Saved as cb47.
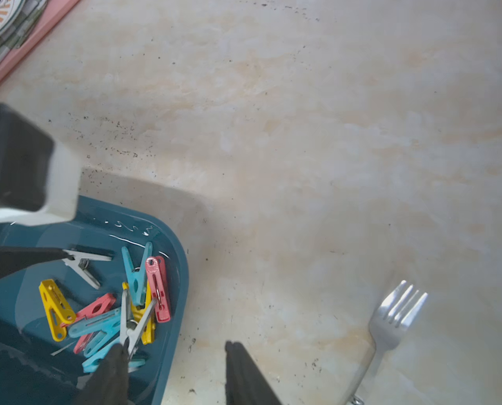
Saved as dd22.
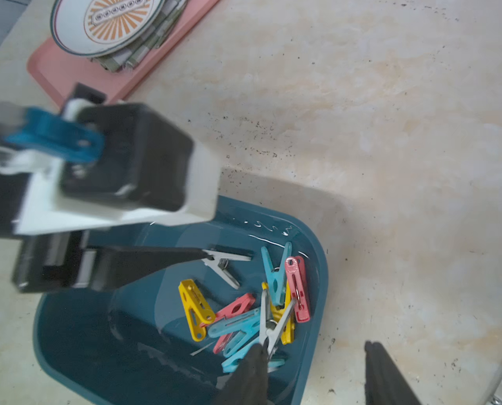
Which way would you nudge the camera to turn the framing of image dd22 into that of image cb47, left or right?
Right.
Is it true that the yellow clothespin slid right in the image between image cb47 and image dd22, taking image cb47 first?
Yes.
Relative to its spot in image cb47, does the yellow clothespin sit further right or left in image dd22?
Right.
